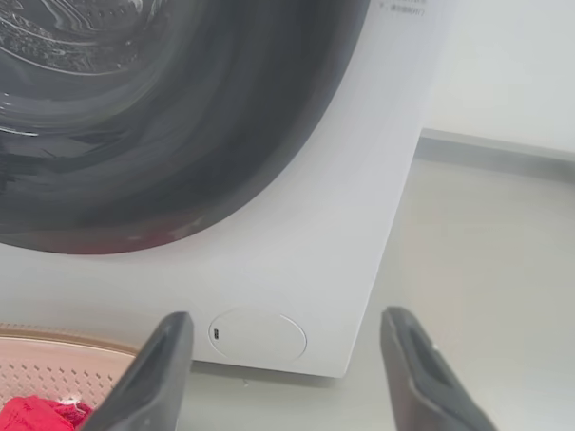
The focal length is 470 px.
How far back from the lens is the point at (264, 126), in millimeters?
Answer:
That's 310 mm.
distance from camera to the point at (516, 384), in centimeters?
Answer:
52.2 cm or so.
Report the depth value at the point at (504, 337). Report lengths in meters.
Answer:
Approximately 0.579 m.
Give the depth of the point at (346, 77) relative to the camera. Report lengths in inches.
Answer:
Roughly 12.6 in.
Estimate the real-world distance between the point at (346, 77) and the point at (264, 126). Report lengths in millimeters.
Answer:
About 64 mm apart.
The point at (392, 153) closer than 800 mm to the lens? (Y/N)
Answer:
Y
